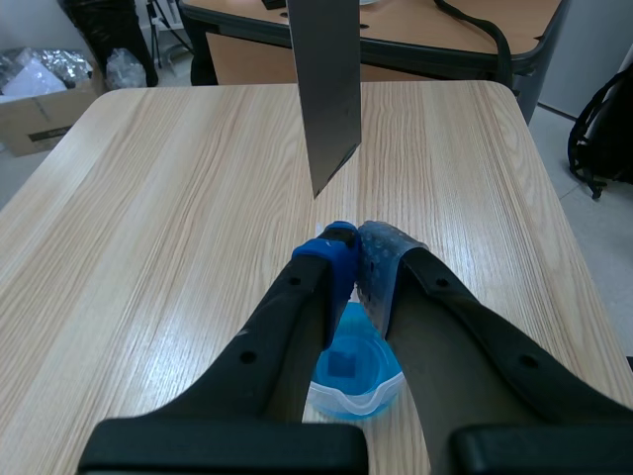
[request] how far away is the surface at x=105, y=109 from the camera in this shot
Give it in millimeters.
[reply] 570 mm
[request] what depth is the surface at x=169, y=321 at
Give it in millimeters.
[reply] 329 mm
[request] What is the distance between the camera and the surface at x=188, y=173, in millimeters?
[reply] 457 mm
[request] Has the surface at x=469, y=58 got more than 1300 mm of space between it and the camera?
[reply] no
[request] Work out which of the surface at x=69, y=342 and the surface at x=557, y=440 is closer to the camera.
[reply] the surface at x=557, y=440
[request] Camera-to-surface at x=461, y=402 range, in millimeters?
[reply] 75 mm
